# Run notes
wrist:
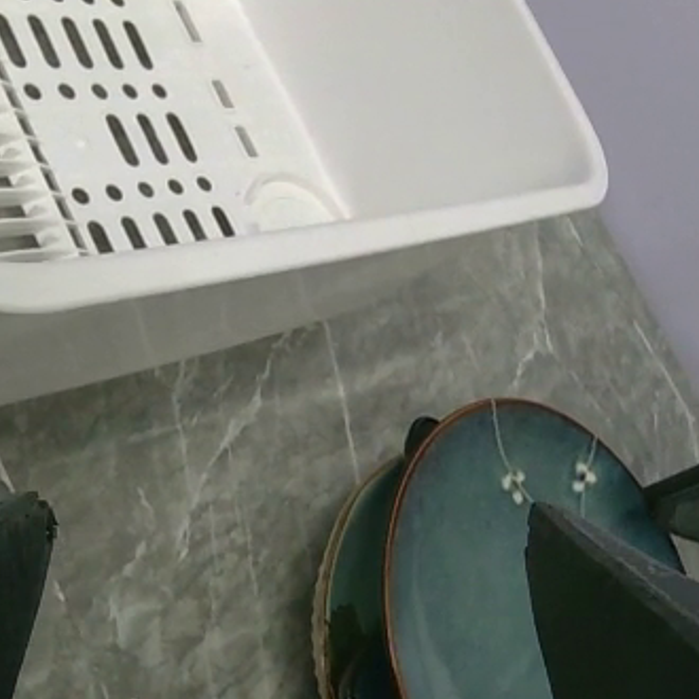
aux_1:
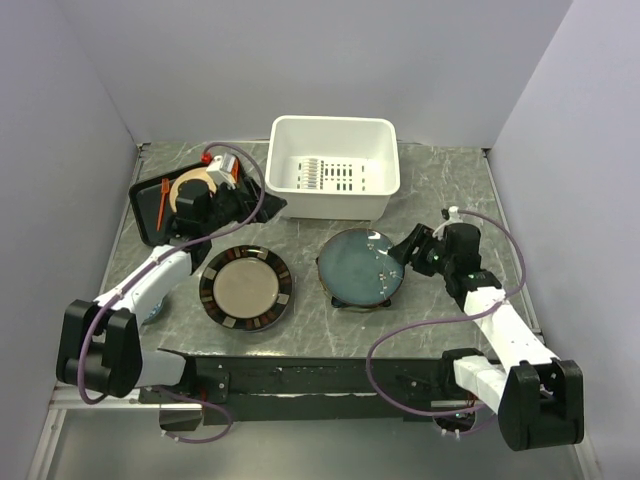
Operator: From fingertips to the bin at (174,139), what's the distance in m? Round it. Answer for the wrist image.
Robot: 0.34 m
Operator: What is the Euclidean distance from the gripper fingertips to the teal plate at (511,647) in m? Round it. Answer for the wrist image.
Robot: 0.25 m
